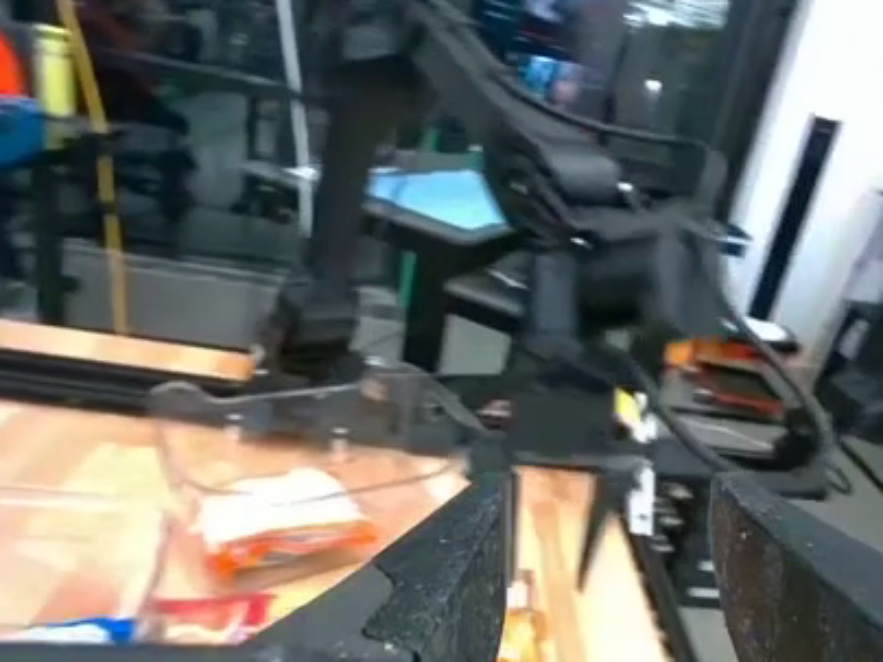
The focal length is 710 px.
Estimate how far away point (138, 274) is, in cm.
309.3
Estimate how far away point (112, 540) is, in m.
0.573
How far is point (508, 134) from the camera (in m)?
0.463
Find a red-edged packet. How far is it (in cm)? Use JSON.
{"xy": [189, 621], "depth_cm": 47.4}
